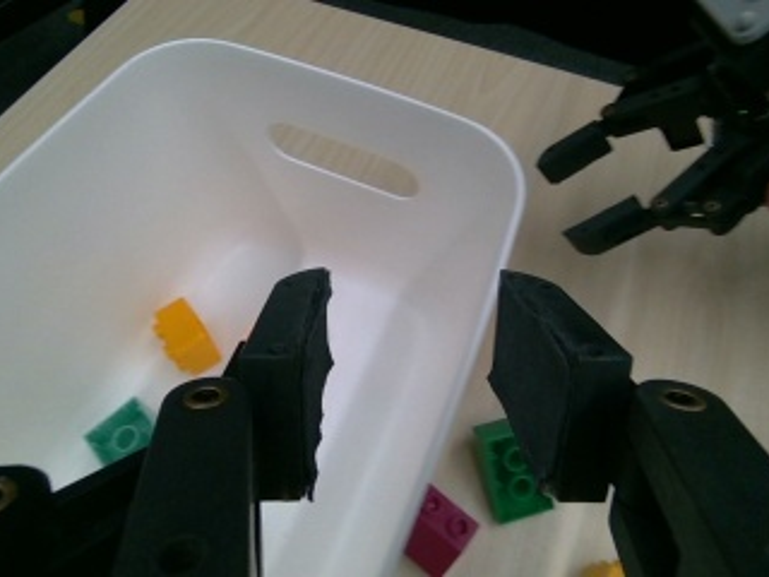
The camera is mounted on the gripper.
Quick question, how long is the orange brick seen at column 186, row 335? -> 0.041 m
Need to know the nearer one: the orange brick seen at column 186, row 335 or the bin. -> The bin
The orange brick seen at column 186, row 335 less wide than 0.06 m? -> Yes
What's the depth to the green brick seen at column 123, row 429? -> 0.268 m
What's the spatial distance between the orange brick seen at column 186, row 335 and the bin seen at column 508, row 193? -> 0.184 m
